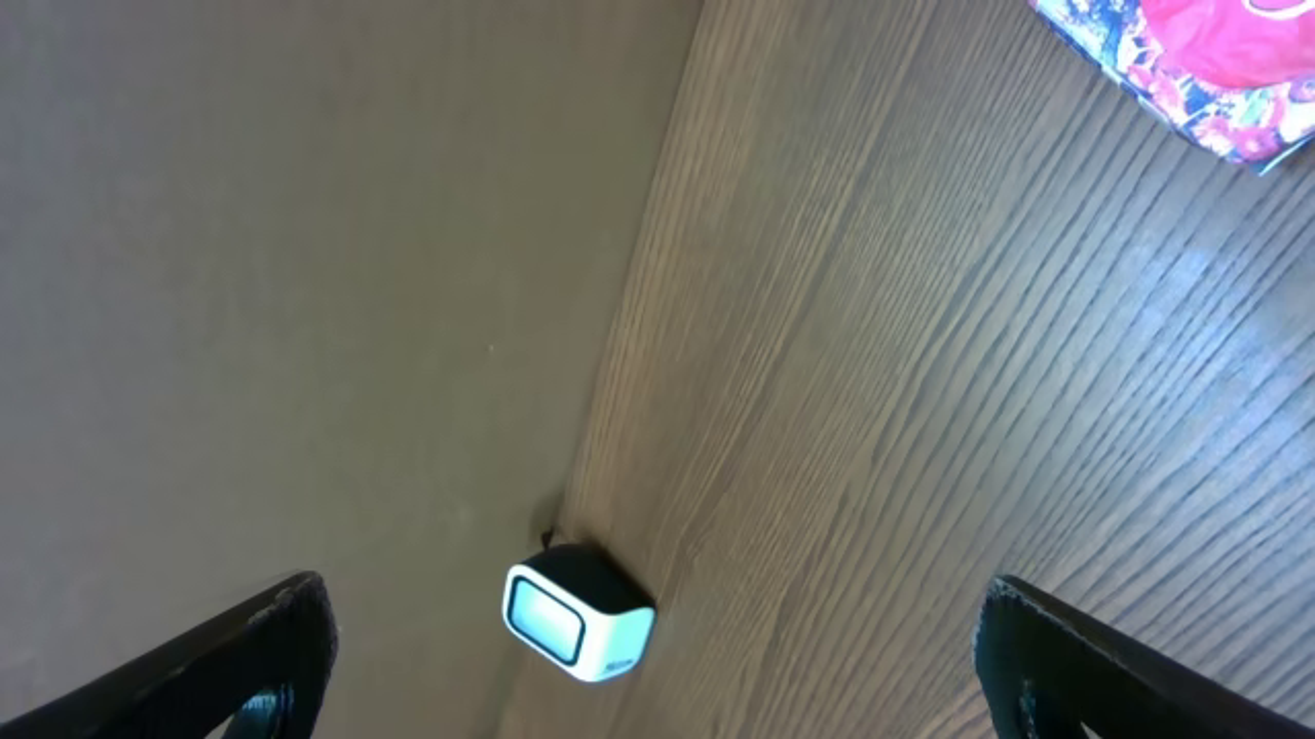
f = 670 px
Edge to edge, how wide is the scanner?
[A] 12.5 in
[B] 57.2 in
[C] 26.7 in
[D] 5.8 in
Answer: D
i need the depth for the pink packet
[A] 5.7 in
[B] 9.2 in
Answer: B
